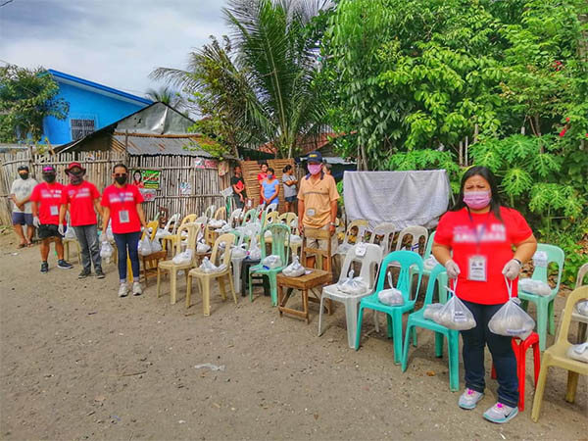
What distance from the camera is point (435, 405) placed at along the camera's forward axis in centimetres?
307

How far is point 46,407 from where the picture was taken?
325 cm

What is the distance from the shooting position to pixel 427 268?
4711mm

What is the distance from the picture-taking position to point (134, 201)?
5.70 meters

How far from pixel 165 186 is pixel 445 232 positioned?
9.56 metres

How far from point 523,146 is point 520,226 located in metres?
3.93

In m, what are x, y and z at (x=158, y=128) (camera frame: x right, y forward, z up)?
(-4.51, 13.30, 3.04)

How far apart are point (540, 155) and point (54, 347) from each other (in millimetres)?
6835

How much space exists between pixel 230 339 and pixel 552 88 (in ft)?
18.8

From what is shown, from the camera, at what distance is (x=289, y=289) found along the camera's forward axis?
497 cm

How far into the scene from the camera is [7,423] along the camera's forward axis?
305 centimetres

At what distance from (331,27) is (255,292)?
4.82 meters

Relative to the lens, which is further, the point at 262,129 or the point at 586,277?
the point at 262,129

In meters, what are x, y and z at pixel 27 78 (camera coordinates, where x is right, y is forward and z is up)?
(-10.49, 15.80, 5.59)

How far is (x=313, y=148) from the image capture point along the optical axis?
43.8 ft

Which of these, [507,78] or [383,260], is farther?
[507,78]

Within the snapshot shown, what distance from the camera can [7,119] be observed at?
1591 centimetres

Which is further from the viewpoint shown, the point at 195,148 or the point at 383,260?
the point at 195,148

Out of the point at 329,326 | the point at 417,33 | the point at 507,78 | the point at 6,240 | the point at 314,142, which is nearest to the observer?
the point at 329,326

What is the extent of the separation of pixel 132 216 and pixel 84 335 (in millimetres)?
1721

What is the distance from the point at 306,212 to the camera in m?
5.42

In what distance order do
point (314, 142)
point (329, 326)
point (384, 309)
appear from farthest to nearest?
point (314, 142), point (329, 326), point (384, 309)

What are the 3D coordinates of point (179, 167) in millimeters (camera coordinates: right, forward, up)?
(-3209, 11258, 1501)
